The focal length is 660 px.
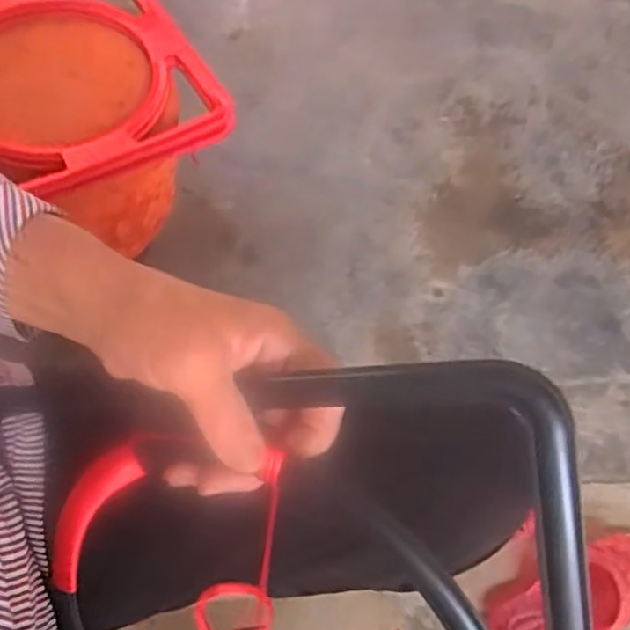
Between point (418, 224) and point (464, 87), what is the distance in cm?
31.5

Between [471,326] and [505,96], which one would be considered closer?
[471,326]

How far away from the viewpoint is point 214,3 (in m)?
1.294

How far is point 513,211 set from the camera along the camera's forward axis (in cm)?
115.6

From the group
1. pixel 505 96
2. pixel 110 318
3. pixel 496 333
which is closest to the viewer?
pixel 110 318

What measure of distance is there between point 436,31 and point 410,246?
45.0 centimetres

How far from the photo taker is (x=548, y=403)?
0.249m

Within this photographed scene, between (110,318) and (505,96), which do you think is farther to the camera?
(505,96)

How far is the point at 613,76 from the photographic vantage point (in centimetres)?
135.3

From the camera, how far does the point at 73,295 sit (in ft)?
0.973

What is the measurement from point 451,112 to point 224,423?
3.484 feet

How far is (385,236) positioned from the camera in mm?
1105

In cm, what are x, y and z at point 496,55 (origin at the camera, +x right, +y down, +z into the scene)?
(30.7, -45.6, 132.7)

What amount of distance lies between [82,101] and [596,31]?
3.335 ft

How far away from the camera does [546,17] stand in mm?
1387

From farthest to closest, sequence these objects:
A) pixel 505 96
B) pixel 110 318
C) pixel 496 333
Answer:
pixel 505 96 → pixel 496 333 → pixel 110 318

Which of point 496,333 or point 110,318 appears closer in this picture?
point 110,318

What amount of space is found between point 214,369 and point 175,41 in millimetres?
660

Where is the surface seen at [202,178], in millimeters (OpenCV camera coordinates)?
(-195, -216, 1090)

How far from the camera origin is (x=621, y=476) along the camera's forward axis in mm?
906

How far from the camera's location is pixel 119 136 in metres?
0.734

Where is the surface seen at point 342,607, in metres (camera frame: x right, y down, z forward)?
(0.026, 0.342, 0.747)

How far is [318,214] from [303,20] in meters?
0.458
